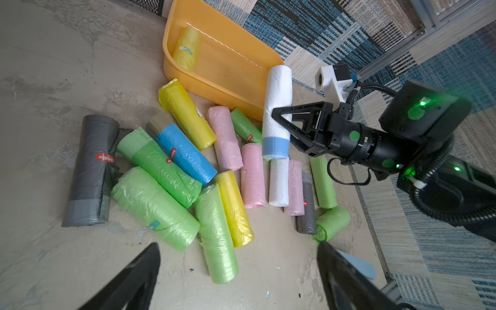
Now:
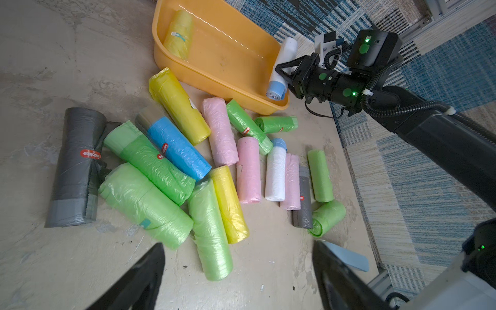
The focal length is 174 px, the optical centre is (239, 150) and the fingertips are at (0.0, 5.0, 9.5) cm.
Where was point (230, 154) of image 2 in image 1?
[234, 160]
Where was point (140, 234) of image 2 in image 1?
[149, 236]
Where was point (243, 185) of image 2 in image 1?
[247, 189]
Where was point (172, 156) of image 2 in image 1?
[179, 160]
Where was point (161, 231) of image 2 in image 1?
[170, 232]
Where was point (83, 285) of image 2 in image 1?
[94, 284]
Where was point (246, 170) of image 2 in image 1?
[250, 175]
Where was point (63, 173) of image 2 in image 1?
[80, 175]
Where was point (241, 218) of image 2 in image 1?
[246, 221]
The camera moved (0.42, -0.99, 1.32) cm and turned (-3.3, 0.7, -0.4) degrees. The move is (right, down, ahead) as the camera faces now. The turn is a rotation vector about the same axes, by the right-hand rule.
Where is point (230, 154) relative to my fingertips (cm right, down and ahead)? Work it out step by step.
In image 1: (234, 160)
Lens distortion: small
Without the rotation = (234, 160) rotated by (3.3, -0.7, 0.4) degrees = (232, 150)
Shift in y = 150 − 154 = -4 px, too small to triangulate
Estimated depth ≈ 34.5 cm
Right of the camera ≈ -2.0 cm
Down from the camera ≈ 0.8 cm
From the fingertips = (right, down, depth) − fingertips = (-2.0, 0.8, 34.5) − (0.0, 5.0, 9.5) = (-2.0, -4.2, 25.0) cm
Would closing now pinch that exact spot? no
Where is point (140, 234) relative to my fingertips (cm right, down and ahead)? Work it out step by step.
In image 1: (149, 236)
Lens distortion: small
Without the rotation = (149, 236) rotated by (3.3, -0.7, 0.4) degrees = (148, 224)
Shift in y = 224 − 234 = -10 px
Pixels from centre = 224 − 150 = 74 px
Depth = (focal length × move down − pixels from centre × move ahead) / shift = (174 × (-0.99) − 74 × 1.32) / (-10) = (-172.26 − 97.68) / (-10) = -269.94 / (-10) = 27.0 cm
Right of the camera ≈ -15.4 cm
Down from the camera ≈ 12.3 cm
From the fingertips = (right, down, depth) − fingertips = (-15.4, 12.3, 27.0) − (0.0, 5.0, 9.5) = (-15.4, 7.3, 17.5) cm
Would closing now pinch that exact spot? no
